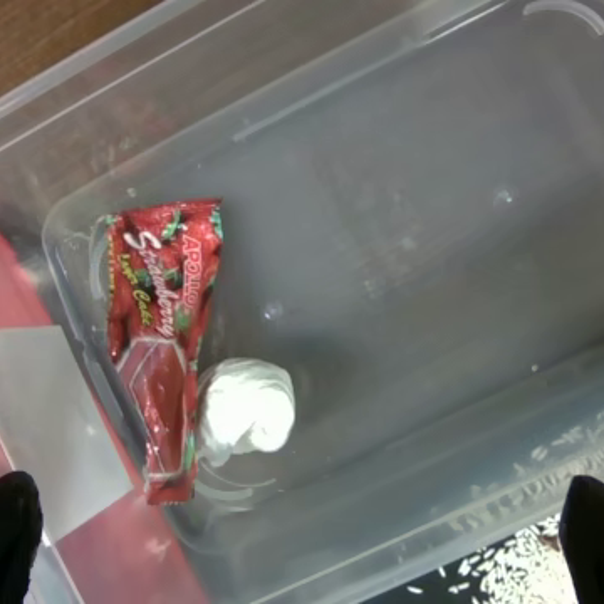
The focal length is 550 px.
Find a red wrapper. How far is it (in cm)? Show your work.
Location: (165, 237)
Endpoints: (163, 205), (167, 502)
Apparent size = √((167 - 163)² + (502 - 205)²) = 297 px
True size ≈ 13.5 cm
Distance = focal length × true size / apparent size = 550 × 13.5 / 297 = 25.0 cm
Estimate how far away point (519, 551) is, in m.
0.25
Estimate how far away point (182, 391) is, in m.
0.24
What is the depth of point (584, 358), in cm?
25.1
